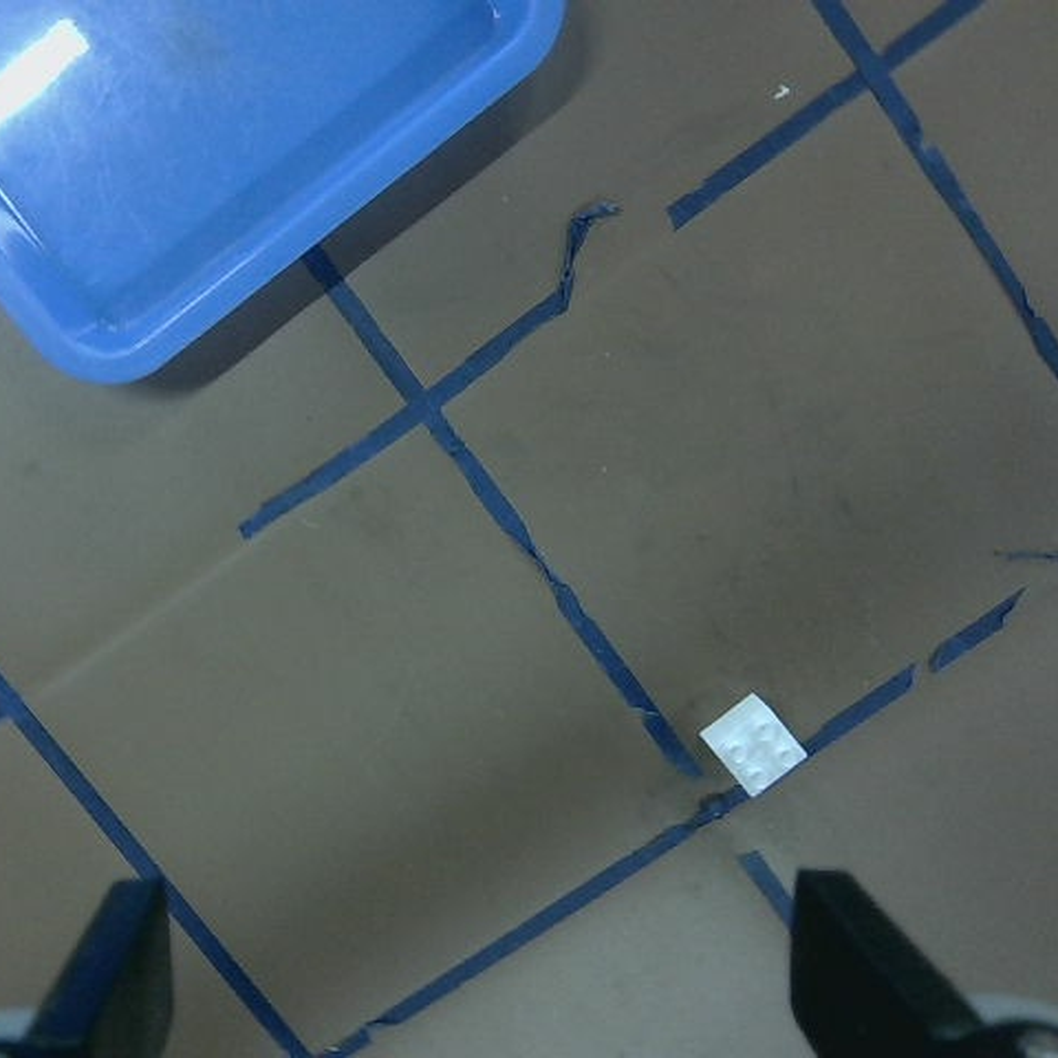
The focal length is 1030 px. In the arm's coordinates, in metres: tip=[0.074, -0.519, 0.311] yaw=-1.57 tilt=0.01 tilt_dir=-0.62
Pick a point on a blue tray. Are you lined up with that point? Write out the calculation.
Blue tray: pixel (126, 164)
Spot straight below the gripper: (421, 586)
Gap right in the picture ≈ -0.124 m
Gap up in the picture ≈ 0.190 m
Picture right, in the arm's axes = (cos(yaw), sin(yaw)) = (cos(-1.57), sin(-1.57)) = (0.001, -1.000)
Picture up, in the arm's axes = (-sin(yaw), cos(yaw)) = (1.000, 0.001)
Move = gap right · picture right + gap up · picture up = -0.124 · (0.001, -1.000) + 0.190 · (1.000, 0.001) = (0.190, 0.124) m
Goal = tip + move = (0.074, -0.519) + (0.190, 0.124) = (0.264, -0.395) m
Distance to move = √(0.190² + 0.124²) = 0.227 m
Lined up (within 0.02 m)? 0.227 ≥ 0.02, so no
